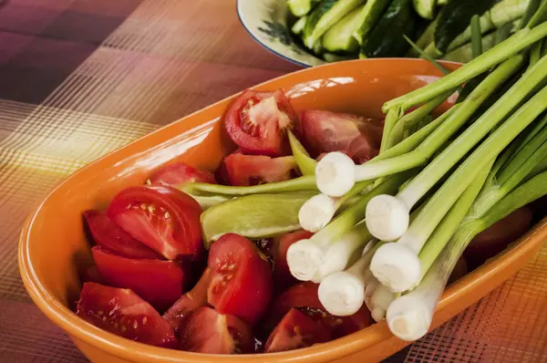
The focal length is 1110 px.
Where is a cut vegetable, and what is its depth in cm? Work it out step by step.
Position in the image: (253, 216)
Endpoints: (201, 226), (313, 194)
Span in pixels = sqrt((313 - 201)^2 + (226 - 194)^2) = 116 px
Actual span ≈ 7.0 cm
Depth = focal length * actual span / span in pixels = 1110 * 7.0 / 116 = 67.0 cm
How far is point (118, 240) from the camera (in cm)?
67.2
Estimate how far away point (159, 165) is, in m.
0.743
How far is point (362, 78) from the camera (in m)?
0.813
